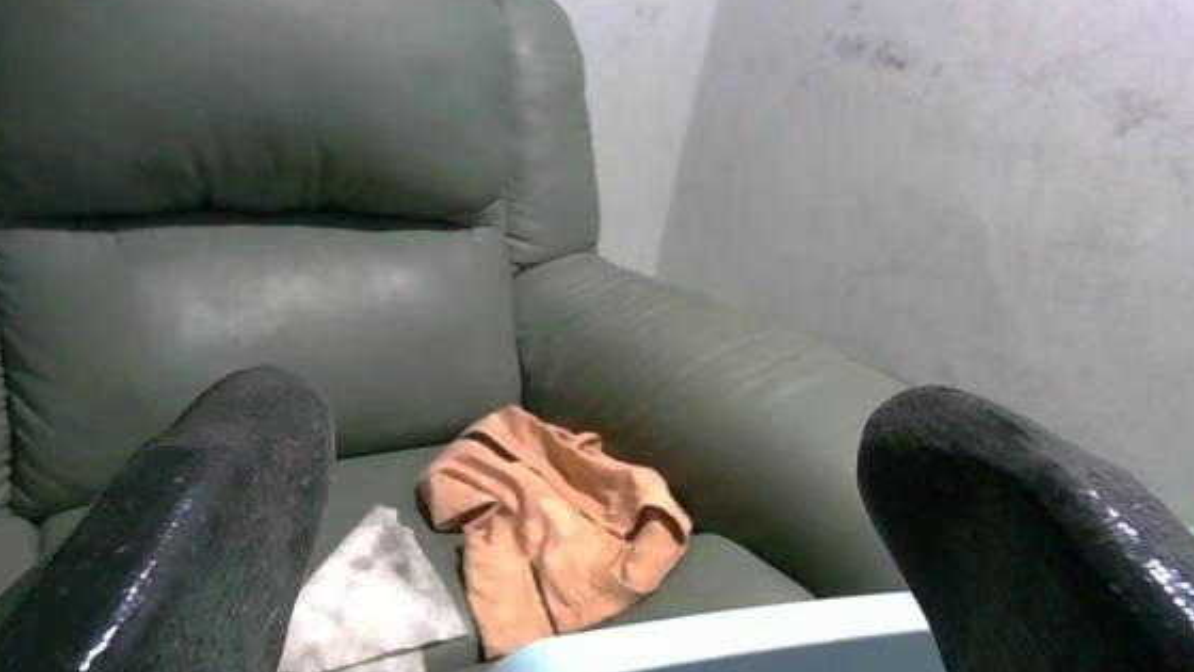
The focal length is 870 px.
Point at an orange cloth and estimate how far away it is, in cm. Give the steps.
Location: (572, 530)
Endpoints: (465, 552), (656, 471)
Span in the image = √((656 − 465)² + (552 − 471)²) = 207 px
Real span ≈ 19.2 cm
Depth = focal length × real span ÷ span in the image = 870 × 19.2 ÷ 207 = 80.7 cm
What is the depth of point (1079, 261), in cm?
98.5
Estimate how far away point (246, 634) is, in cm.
7.6
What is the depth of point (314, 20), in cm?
82.2
